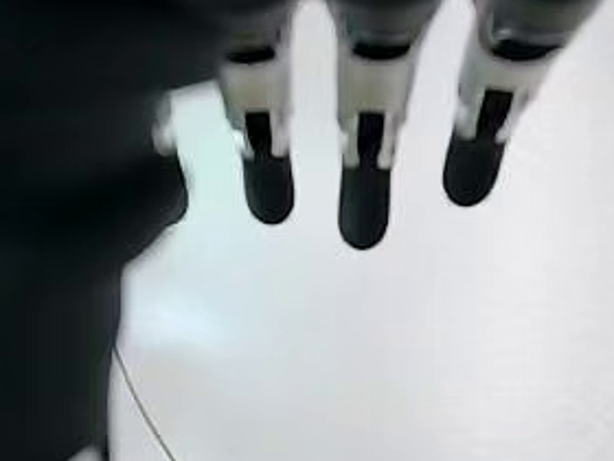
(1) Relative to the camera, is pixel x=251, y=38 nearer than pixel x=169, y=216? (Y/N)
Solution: N.
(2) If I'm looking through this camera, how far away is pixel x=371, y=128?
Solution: Roughly 6 inches.
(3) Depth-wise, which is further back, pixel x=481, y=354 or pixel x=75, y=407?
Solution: Pixel x=481, y=354.
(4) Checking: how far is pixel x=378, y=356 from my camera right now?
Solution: Roughly 45 inches.
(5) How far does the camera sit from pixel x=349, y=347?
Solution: Roughly 48 inches.
